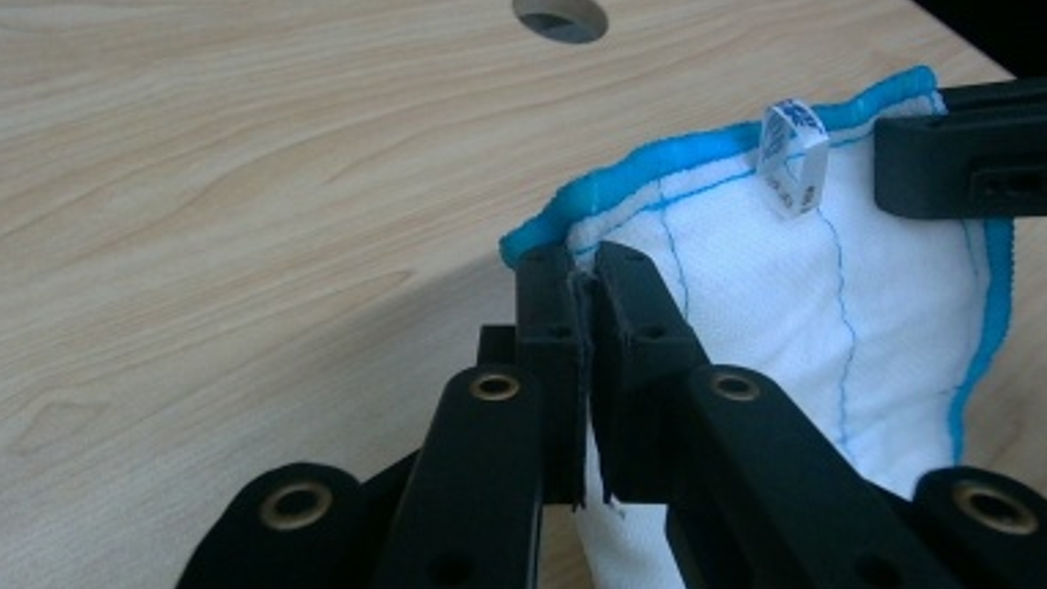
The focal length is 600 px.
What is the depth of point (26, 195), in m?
0.19
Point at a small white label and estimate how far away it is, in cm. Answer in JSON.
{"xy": [796, 141], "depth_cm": 10.4}
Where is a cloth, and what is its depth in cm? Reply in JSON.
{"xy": [845, 297], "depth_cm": 13.2}
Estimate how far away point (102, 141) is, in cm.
20.3
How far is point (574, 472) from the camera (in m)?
0.08
